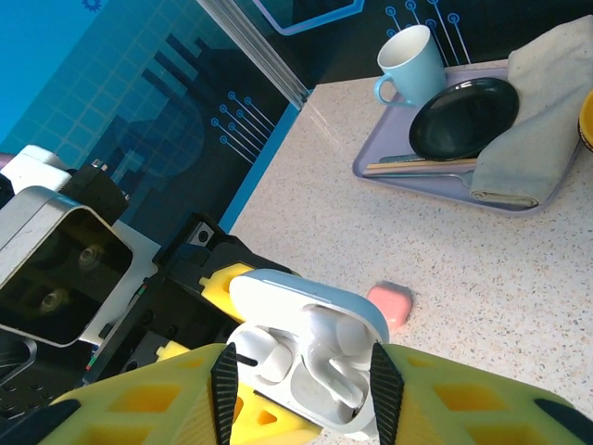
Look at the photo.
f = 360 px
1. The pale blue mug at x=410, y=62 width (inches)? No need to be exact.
4 inches
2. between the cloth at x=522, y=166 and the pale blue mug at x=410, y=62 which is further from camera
the pale blue mug
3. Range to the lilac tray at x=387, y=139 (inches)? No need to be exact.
24 inches
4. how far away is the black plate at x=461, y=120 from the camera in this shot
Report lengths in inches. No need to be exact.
21 inches
